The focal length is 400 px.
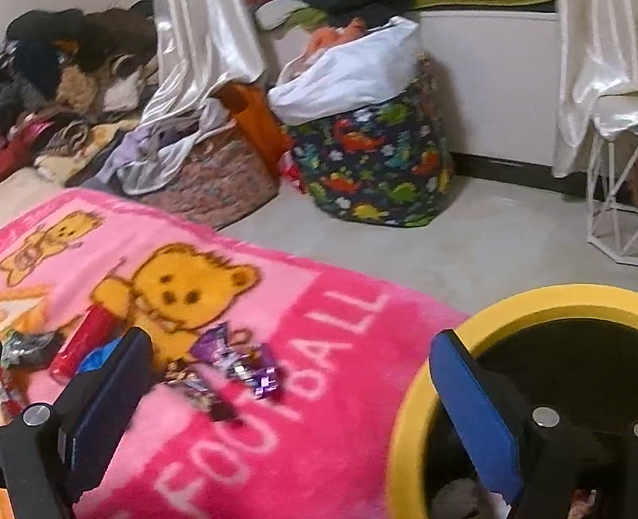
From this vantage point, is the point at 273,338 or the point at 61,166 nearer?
the point at 273,338

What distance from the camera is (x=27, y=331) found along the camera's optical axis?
1.109 feet

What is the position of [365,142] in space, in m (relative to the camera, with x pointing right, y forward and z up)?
(0.132, 1.059, 0.324)

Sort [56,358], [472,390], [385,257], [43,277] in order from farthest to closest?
[385,257]
[43,277]
[56,358]
[472,390]

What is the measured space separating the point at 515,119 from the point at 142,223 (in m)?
1.221

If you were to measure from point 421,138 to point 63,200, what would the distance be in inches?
37.92

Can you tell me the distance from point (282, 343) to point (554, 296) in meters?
0.220

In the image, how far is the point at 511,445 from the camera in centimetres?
7.0

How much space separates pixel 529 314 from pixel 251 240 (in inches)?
46.59

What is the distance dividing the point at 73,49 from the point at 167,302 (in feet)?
4.808

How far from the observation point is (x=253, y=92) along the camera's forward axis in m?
1.571

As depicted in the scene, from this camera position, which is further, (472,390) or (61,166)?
(61,166)

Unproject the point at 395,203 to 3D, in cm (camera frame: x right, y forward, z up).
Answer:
(23.5, 119.1, 16.8)

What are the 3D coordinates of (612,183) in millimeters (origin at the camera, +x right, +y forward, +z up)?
(801, 833, 184)

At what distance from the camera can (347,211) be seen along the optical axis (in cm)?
128.6

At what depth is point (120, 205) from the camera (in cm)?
63.7

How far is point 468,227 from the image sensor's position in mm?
1203

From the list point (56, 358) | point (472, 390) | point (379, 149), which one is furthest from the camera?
point (379, 149)

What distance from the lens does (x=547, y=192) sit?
4.094 ft

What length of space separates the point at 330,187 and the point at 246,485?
109.9cm

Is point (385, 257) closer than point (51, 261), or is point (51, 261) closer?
point (51, 261)

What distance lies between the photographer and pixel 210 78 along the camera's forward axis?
151.4cm

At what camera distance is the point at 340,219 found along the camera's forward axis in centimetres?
136.4
